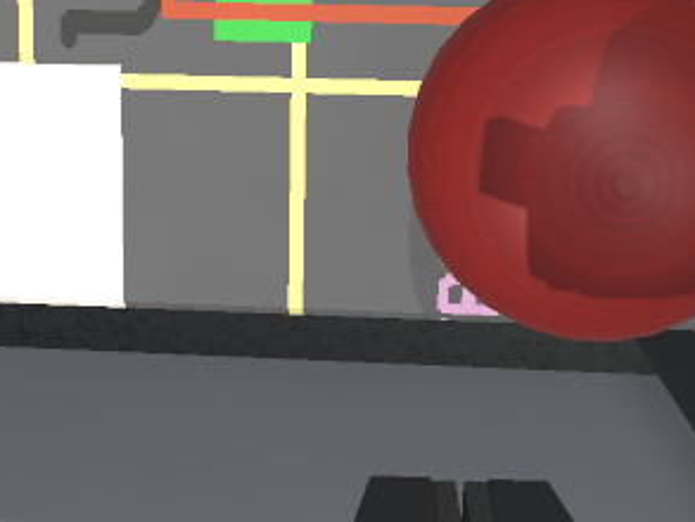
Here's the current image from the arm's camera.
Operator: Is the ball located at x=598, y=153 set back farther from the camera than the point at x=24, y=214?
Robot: no
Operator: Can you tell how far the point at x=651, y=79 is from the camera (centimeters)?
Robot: 15.3 centimeters
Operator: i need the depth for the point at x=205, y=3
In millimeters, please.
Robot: 216 millimeters
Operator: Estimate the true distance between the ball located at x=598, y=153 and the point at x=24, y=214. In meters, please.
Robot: 0.134 meters
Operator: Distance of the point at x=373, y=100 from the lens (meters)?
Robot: 0.219 meters
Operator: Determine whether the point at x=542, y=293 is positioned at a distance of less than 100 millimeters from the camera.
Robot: no
